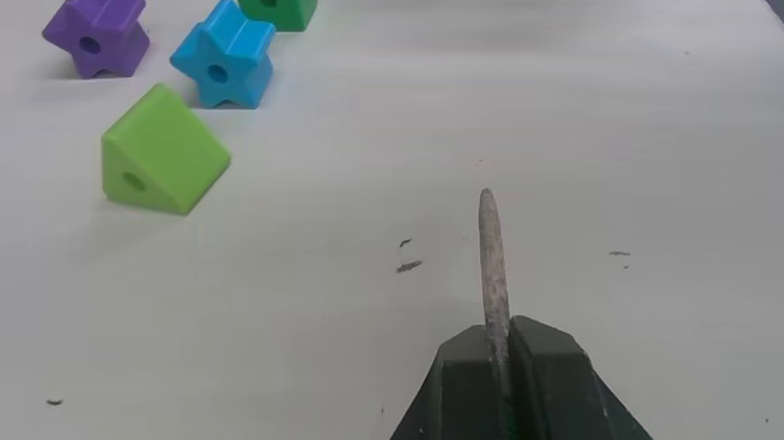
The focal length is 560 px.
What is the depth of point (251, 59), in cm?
20.1
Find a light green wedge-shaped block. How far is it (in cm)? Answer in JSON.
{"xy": [163, 158], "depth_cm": 17.5}
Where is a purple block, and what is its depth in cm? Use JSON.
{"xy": [95, 24], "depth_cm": 22.0}
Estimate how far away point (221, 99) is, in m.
0.21
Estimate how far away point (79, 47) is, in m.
0.22
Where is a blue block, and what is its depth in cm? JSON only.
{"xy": [223, 55], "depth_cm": 20.0}
